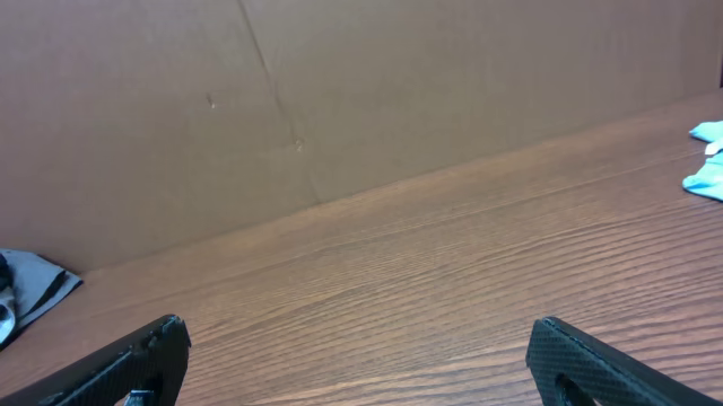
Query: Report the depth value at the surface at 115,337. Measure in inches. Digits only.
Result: 18.6
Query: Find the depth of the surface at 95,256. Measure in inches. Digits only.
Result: 27.1
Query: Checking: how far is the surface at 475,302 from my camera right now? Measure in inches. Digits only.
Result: 13.3
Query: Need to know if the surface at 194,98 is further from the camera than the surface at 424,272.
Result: Yes.
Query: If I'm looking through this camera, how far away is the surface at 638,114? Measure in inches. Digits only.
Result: 22.5
